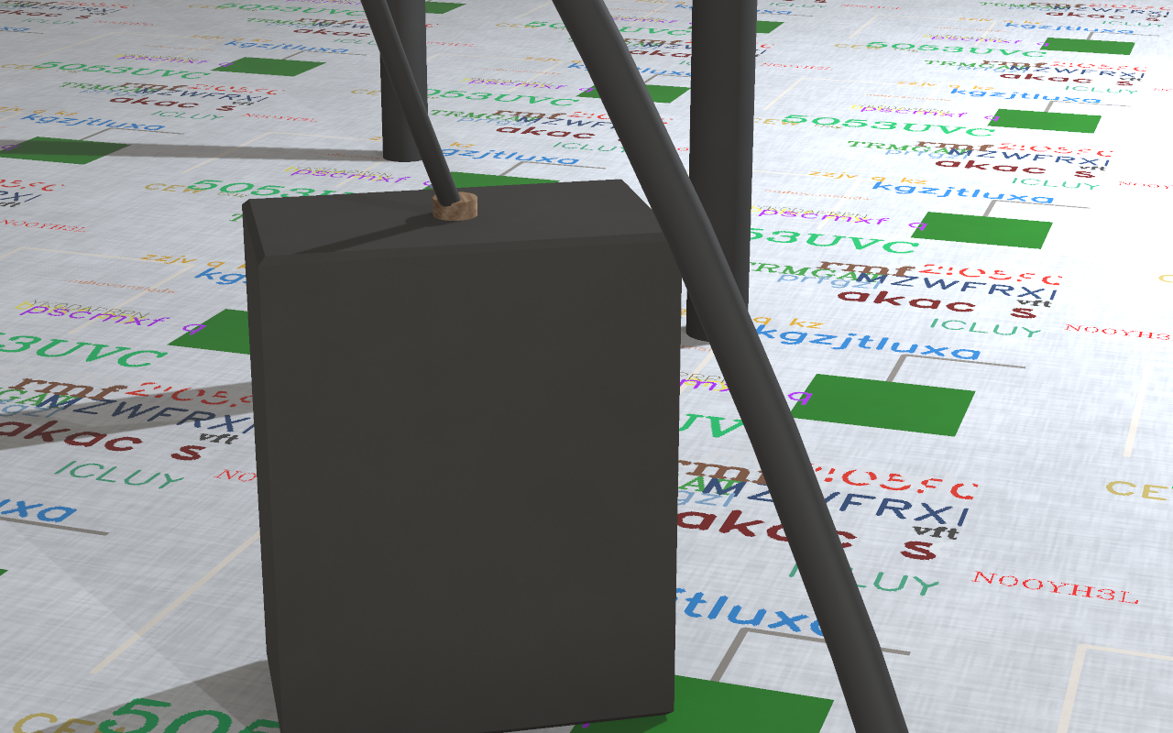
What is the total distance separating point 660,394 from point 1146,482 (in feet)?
0.921

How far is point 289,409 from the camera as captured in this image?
54.5 cm

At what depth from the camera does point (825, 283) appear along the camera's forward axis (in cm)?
101.1

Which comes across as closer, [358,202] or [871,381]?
[358,202]

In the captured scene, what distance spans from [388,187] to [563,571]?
2.100ft

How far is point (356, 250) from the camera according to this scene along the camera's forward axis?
53.7cm

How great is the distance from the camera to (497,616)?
578 mm

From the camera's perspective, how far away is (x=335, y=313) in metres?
0.539

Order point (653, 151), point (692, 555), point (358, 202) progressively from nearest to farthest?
point (653, 151), point (358, 202), point (692, 555)

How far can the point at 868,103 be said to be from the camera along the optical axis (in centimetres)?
140.7

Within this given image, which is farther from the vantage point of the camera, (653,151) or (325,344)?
(325,344)

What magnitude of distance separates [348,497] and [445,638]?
0.052 m

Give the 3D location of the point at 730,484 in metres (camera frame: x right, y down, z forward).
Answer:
(0.054, 0.044, 0.769)

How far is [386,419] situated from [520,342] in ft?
0.136

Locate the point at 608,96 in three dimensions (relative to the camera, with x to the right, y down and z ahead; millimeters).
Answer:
(3, -34, 258)

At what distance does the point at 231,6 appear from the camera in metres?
1.778

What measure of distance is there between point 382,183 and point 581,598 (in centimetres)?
64.8

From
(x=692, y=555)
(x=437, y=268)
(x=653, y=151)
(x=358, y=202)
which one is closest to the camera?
(x=653, y=151)

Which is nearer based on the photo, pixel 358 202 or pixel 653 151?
pixel 653 151

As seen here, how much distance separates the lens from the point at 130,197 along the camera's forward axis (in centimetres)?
116.6

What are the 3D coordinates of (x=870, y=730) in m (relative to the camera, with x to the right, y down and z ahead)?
(0.033, 0.042, 0.238)

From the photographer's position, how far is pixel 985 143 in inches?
51.03

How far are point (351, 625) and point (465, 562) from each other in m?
0.036
